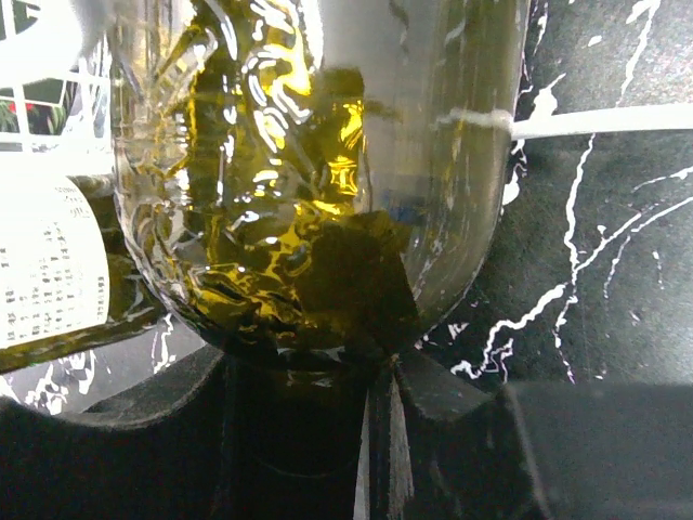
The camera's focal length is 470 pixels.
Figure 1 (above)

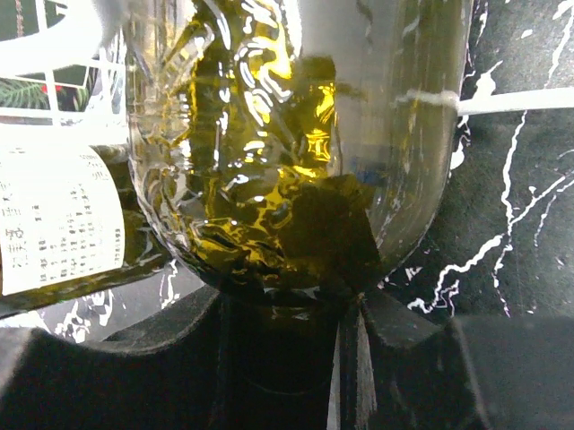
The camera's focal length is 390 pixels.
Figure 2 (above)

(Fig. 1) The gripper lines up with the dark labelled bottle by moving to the left.
